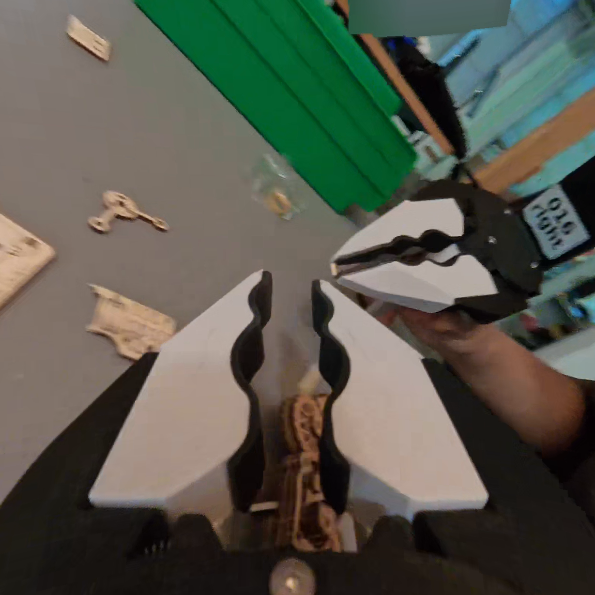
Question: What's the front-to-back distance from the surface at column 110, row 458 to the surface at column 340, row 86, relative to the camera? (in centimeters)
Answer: 28

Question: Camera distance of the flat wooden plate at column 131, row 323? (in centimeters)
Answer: 17

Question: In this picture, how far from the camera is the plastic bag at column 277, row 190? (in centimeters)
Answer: 34

